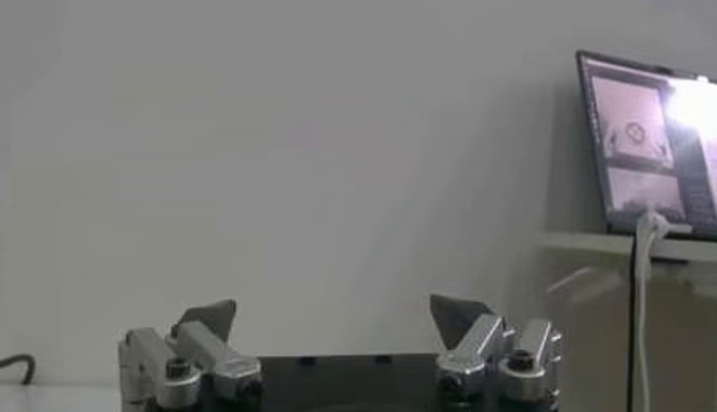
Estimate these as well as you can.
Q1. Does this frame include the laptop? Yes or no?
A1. yes

